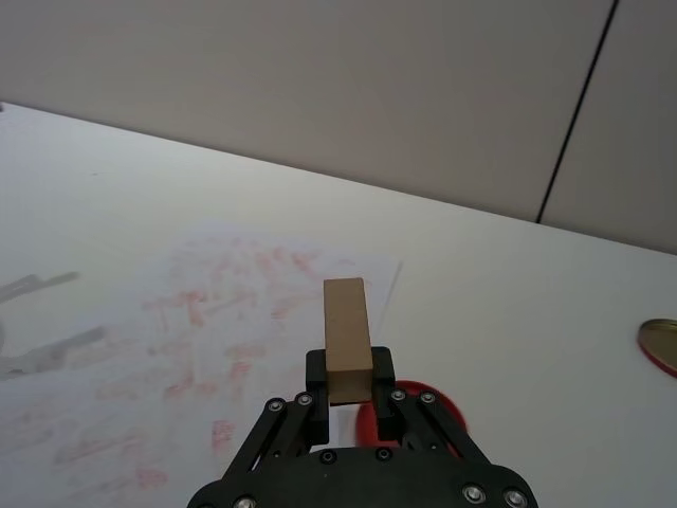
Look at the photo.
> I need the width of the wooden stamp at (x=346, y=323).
1.8 centimetres or so.
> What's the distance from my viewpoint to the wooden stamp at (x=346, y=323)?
It's about 16.9 centimetres away.
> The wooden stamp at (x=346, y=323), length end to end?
I'd put the wooden stamp at (x=346, y=323) at 5.1 centimetres.
